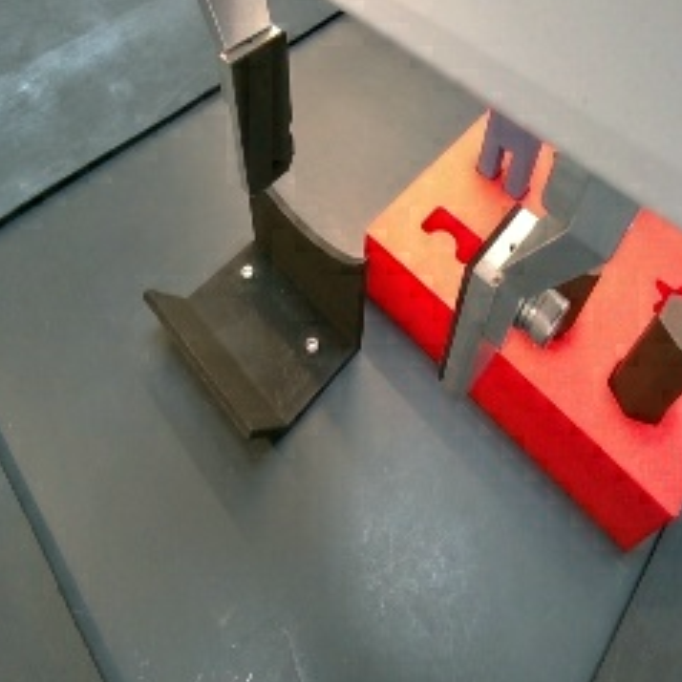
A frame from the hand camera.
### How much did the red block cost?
The photo can't show what the red block cost.

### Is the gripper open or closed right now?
It looks open, with its two fingers spread apart.

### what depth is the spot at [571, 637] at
Around 26.0 cm

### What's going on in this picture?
A close-up from above shows a black angled bracket with two screws and a red block with cut-out shapes and pieces standing in it, on a dark grey surface with metal gripper parts in view.

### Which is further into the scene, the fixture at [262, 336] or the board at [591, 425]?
The fixture

